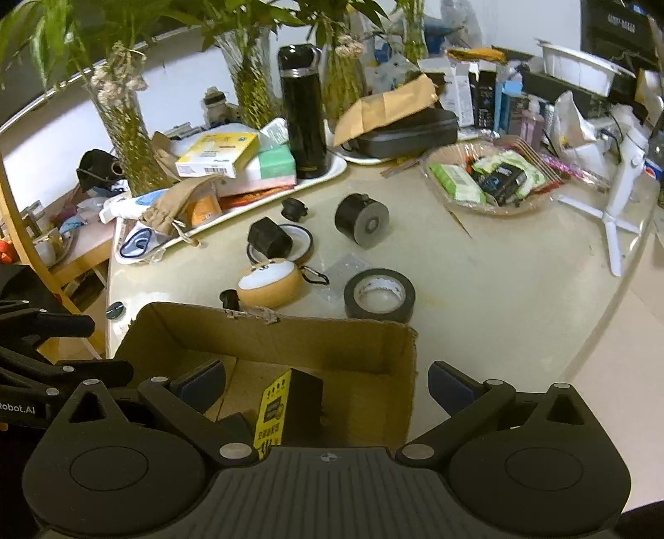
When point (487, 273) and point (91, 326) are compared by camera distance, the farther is point (487, 273).
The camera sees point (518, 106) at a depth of 51.3 centimeters.
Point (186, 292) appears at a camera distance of 36.7 centimeters.
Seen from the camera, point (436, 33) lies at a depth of 87.4 centimeters.
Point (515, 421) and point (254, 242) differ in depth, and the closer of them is point (515, 421).
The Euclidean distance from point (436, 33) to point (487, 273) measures 115.6 centimeters.
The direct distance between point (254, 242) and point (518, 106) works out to 64.0 centimeters.
